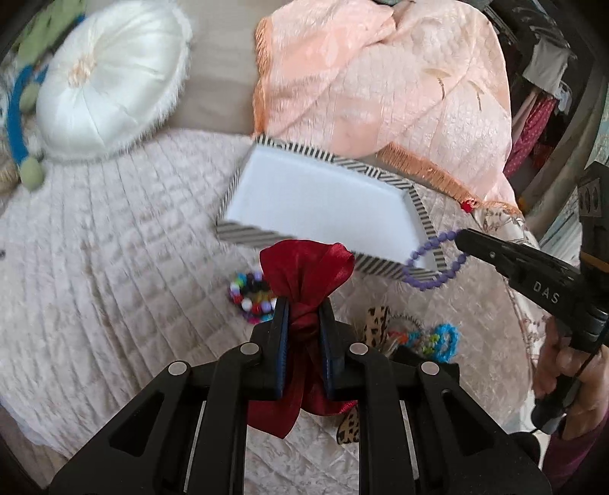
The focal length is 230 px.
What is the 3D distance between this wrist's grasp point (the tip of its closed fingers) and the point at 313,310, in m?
0.025

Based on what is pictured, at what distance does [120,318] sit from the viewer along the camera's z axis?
0.176 meters

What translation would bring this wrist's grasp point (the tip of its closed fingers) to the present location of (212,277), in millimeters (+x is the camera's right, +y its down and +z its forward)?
(-97, -5, 110)

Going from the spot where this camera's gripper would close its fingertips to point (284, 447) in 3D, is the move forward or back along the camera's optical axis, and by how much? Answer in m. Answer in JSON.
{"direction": "forward", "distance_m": 0.022}

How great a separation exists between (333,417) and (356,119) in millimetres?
507

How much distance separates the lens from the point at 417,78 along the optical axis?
380 millimetres

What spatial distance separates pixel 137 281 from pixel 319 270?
0.209m

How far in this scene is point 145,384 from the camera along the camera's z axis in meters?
0.149

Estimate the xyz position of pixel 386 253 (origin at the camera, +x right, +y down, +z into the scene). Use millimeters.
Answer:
(127, 6, 337)

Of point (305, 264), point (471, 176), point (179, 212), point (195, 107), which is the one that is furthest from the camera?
point (471, 176)

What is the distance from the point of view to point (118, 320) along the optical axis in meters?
0.174

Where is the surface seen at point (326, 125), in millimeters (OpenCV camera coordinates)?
(53, -264, 449)

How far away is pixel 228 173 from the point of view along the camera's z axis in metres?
0.358

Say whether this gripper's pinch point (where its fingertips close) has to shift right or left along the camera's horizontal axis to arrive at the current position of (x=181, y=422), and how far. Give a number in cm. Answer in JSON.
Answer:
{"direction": "left", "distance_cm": 3.5}

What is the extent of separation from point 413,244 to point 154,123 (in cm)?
50.9

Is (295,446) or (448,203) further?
(448,203)

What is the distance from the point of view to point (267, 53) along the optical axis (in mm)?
347

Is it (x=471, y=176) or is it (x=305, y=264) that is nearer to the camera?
(x=305, y=264)

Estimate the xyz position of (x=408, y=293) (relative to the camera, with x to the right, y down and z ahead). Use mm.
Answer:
(152, 62, 307)

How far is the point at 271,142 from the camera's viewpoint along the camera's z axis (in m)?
0.396

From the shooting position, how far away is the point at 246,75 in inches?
15.23

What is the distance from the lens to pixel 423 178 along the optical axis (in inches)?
21.30

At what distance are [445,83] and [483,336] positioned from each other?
548mm

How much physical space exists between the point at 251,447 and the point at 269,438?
0.062ft

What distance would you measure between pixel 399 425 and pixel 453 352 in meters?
0.291

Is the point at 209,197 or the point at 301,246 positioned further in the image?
the point at 209,197

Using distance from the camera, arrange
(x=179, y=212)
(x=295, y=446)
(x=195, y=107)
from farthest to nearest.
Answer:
(x=195, y=107) → (x=179, y=212) → (x=295, y=446)
